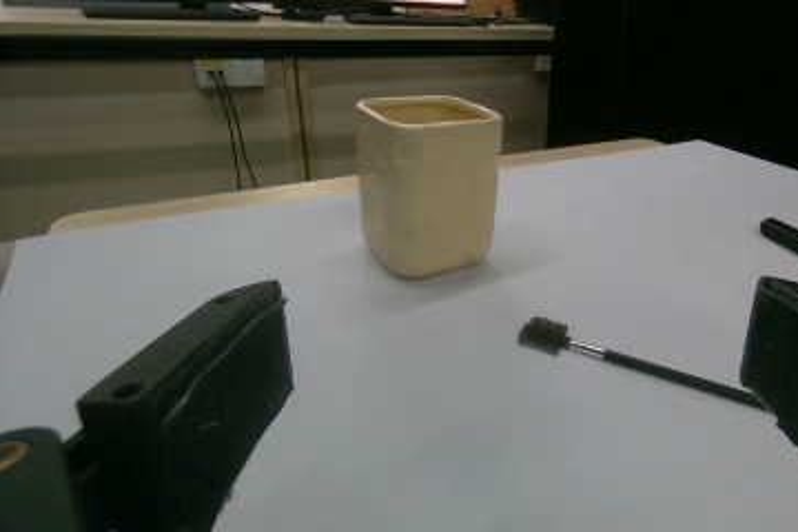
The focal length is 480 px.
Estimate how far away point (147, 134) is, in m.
1.23
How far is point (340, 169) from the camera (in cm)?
159.7
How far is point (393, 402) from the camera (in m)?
0.24
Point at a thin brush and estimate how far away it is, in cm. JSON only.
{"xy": [544, 335], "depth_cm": 28.6}
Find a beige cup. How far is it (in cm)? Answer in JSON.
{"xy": [426, 136], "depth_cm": 28.4}
